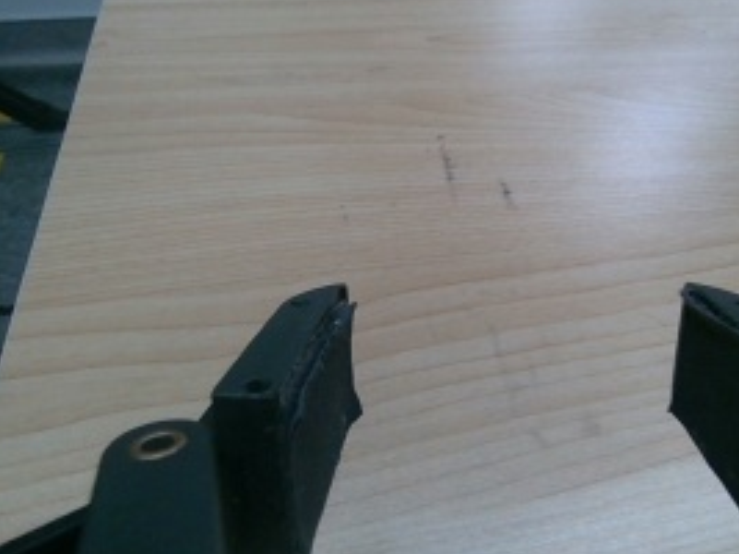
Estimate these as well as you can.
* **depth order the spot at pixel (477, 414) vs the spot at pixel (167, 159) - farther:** spot at pixel (167, 159)
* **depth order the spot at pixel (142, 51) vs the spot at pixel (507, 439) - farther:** spot at pixel (142, 51)
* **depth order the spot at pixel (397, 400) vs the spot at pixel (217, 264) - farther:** spot at pixel (217, 264)
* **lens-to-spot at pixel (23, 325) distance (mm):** 199
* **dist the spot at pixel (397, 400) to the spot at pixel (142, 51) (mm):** 217
